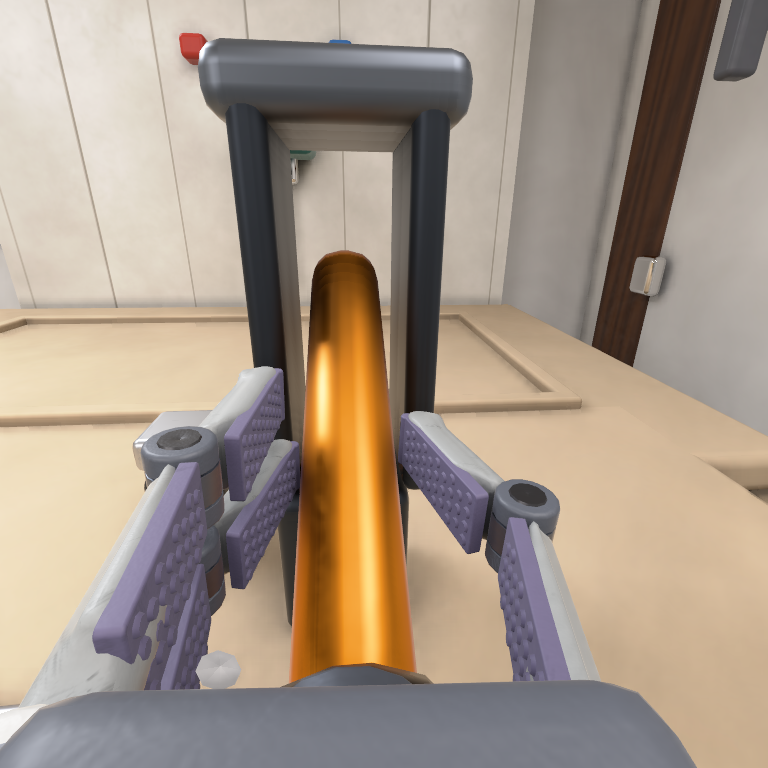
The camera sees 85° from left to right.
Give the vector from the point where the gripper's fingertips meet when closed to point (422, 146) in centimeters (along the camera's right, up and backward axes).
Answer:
(2.4, 11.2, -2.5)

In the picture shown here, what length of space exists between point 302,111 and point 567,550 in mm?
325

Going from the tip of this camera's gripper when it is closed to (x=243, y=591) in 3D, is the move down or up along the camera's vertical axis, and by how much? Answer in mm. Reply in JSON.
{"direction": "down", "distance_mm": 116}

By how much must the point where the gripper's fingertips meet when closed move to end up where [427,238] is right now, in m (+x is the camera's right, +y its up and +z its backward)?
(0.027, 0.081, -0.037)

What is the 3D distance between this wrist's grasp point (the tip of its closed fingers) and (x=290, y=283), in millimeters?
111

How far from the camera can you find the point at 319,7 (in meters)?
0.986

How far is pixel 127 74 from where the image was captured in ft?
3.283

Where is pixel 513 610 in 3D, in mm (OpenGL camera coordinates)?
(24, -43, -78)

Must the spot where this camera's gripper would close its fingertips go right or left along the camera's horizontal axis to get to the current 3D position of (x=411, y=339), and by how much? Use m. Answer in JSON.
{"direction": "right", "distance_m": 0.021}

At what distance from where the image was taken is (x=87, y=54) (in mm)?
980

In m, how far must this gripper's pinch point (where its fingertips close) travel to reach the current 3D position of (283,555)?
0.126

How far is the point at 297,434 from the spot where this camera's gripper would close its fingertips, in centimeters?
9.5

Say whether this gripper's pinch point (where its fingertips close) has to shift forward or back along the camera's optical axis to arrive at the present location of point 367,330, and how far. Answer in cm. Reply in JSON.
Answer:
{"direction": "forward", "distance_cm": 4.3}

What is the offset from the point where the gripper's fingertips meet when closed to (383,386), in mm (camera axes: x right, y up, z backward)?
(9, 21, -31)

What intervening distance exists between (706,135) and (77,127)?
1.505 metres

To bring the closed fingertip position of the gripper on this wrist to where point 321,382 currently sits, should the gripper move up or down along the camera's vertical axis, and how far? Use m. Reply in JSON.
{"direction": "up", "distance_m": 0.023}

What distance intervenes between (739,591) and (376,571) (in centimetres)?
30.7

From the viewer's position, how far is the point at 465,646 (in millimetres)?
242

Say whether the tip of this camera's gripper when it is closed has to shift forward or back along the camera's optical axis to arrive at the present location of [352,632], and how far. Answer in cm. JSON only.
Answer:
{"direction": "back", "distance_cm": 2.7}

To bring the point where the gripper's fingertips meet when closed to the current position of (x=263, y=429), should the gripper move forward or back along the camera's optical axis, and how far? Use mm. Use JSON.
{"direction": "back", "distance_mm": 17}
